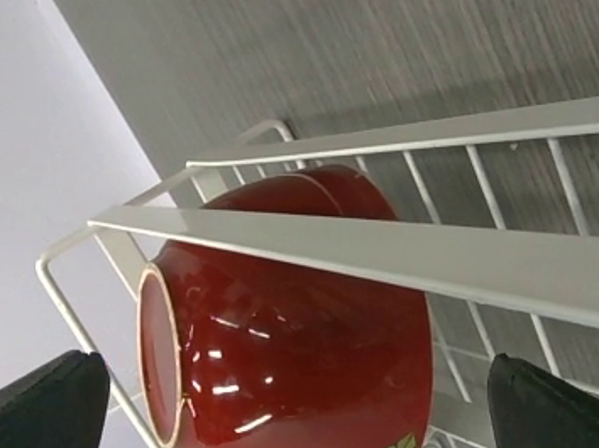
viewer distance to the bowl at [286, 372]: 6.8 inches
